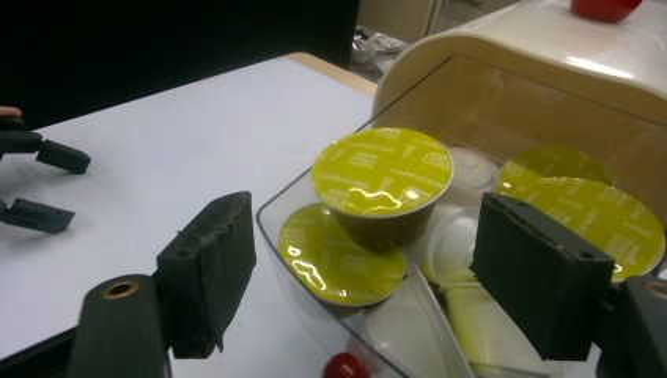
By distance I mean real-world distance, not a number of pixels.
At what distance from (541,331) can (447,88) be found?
0.595 feet

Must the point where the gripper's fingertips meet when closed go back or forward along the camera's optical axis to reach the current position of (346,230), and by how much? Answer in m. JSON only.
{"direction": "forward", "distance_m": 0.025}

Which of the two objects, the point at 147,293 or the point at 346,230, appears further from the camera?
the point at 346,230

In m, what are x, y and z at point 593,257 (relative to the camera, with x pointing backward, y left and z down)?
(-0.064, -0.049, 0.013)

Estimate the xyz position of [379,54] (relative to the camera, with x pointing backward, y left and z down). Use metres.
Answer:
(-1.847, -0.254, -0.727)

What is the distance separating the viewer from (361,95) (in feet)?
1.76

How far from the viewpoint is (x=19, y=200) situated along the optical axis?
0.886 ft

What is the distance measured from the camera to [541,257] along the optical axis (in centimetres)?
7.0

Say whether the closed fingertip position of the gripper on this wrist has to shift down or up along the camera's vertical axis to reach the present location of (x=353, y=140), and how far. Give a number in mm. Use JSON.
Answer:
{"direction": "up", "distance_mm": 27}

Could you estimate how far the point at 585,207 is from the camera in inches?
5.21

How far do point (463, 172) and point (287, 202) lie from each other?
9.3 centimetres

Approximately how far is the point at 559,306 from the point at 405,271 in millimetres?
71

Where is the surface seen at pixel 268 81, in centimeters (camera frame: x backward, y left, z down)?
(-54.3, 10.3, -17.1)

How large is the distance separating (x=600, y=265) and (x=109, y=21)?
1014mm

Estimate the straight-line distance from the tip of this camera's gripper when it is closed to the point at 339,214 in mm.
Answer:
12

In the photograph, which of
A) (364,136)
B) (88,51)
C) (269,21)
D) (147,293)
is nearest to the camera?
(147,293)

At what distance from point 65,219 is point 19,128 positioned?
0.375 feet

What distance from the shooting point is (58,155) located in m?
0.33

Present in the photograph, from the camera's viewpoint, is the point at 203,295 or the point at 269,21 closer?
the point at 203,295

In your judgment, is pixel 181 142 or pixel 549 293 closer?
pixel 549 293

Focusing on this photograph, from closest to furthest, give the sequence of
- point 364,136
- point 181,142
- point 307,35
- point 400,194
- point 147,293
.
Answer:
point 147,293
point 400,194
point 364,136
point 181,142
point 307,35

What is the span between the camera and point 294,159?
0.40 m

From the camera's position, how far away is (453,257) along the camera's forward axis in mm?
135

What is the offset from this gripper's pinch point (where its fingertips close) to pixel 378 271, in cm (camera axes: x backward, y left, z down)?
(-2.1, -0.9, 2.6)

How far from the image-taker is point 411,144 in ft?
0.45

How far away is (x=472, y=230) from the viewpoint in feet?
0.45

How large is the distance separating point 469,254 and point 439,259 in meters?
0.01
